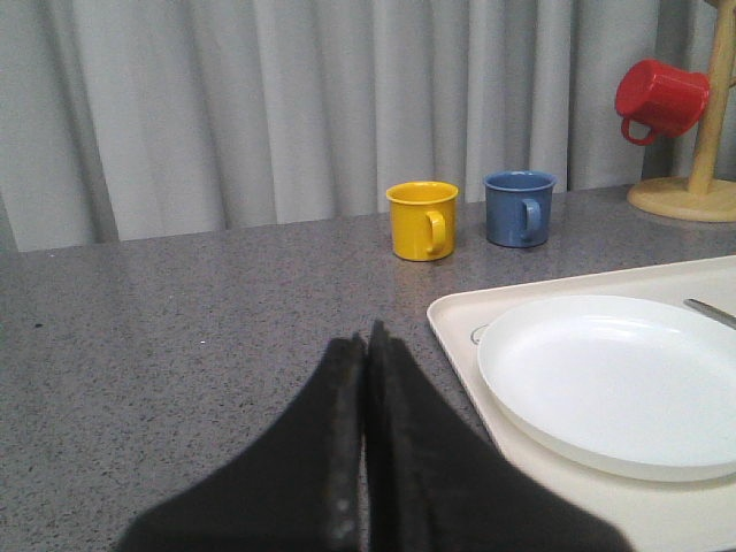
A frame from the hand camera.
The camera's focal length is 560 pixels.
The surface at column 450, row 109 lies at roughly 30.1 in from the camera.
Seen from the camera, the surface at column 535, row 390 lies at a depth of 15.1 in.
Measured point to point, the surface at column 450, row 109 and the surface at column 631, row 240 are 11.4 in apart.
